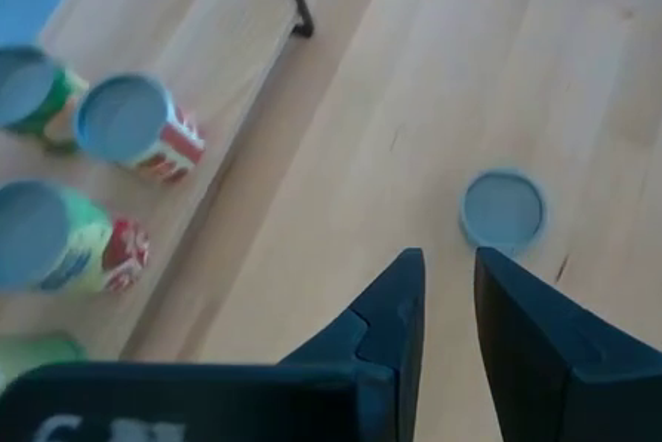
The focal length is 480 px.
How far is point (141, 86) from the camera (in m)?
0.33
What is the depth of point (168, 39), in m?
0.40
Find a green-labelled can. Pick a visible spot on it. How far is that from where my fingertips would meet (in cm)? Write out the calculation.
Where the fingertips would meet: at (445, 270), depth: about 11.0 cm
Green-labelled can: at (43, 241), depth: about 27.2 cm
Ahead = object depth - fingertip depth = 27.2 - 11.0 = 16.2 cm
Right of the fingertips: about -21.5 cm
Down from the fingertips: about 1.2 cm
Total distance = sqrt(ahead^2 + right^2 + down^2) = sqrt(16.2^2 + (-21.5)^2 + 1.2^2) = 26.9 cm
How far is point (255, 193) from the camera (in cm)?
40.6
